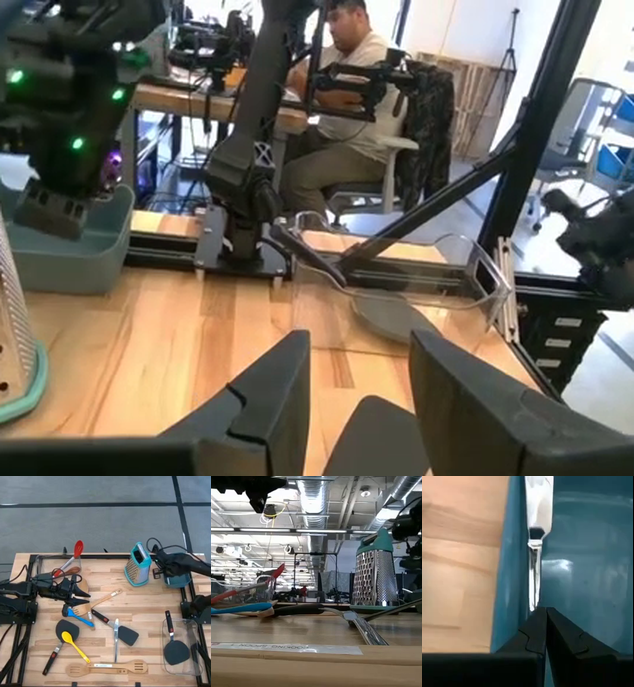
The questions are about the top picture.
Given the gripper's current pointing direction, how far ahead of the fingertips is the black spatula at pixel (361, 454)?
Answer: Approximately 0.223 m
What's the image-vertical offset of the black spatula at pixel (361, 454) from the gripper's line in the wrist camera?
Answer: Down by 0.227 m
